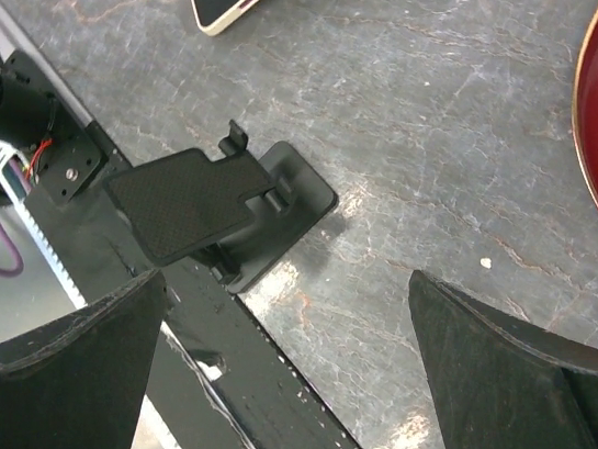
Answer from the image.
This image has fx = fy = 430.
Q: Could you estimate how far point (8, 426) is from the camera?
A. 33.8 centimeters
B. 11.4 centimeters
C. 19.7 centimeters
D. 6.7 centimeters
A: D
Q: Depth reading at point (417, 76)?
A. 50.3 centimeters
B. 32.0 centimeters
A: B
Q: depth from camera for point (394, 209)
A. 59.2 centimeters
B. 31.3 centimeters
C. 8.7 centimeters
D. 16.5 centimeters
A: B
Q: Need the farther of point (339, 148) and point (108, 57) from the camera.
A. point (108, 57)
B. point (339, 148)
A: A
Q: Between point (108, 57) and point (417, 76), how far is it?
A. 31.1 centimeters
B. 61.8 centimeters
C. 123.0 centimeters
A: A
